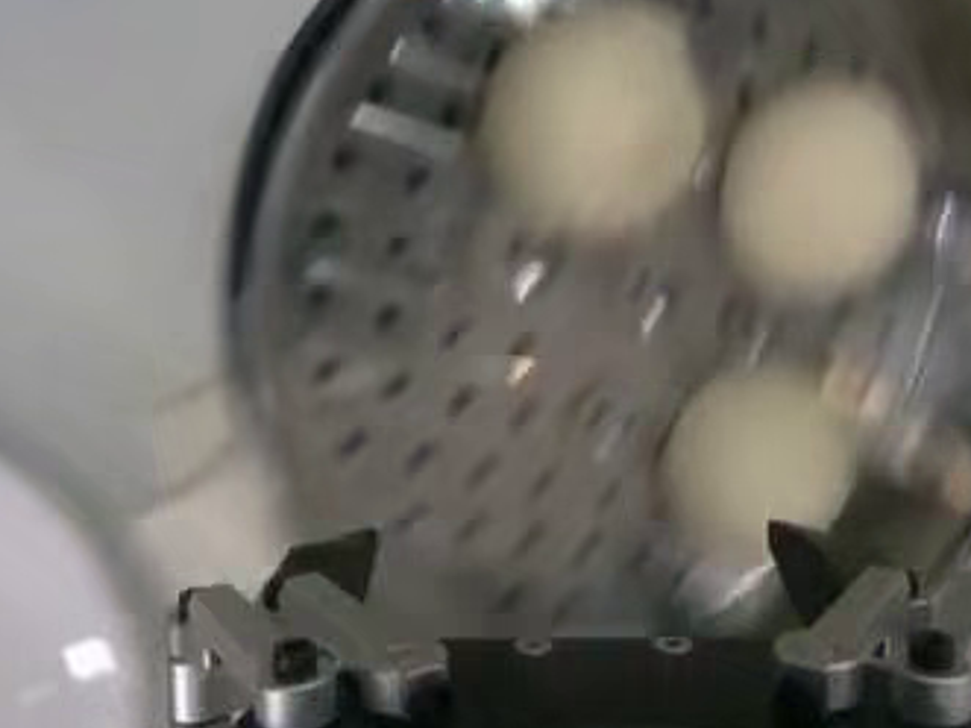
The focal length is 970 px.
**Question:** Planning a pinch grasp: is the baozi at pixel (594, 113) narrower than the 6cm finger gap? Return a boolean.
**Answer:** False

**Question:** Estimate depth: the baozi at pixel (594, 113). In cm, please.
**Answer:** 30.1cm.

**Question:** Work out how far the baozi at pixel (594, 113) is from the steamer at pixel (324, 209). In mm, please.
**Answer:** 91mm.

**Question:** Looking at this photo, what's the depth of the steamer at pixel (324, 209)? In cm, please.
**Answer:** 30.9cm.

